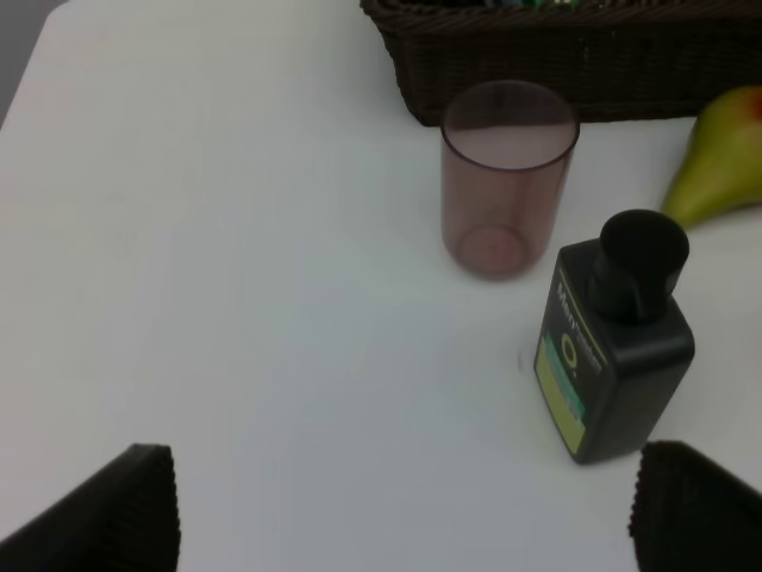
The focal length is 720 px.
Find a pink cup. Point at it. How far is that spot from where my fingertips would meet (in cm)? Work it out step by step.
Where the fingertips would meet: pixel (407, 466), depth ≈ 12.4 cm
Pink cup: pixel (506, 179), depth ≈ 33.7 cm
Ahead = object depth − fingertip depth = 33.7 − 12.4 = 21.3 cm
Right of the fingertips ≈ 5.2 cm
Down from the fingertips ≈ -8.2 cm
Total distance = √(ahead² + right² + down²) = √(21.3² + 5.2² + (-8.2)²) = 23.4 cm
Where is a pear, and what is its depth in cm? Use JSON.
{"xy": [720, 161], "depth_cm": 39.9}
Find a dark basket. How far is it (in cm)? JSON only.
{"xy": [572, 61], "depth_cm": 42.7}
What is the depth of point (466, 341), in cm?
39.2
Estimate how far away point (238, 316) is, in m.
0.400
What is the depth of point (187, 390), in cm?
37.3
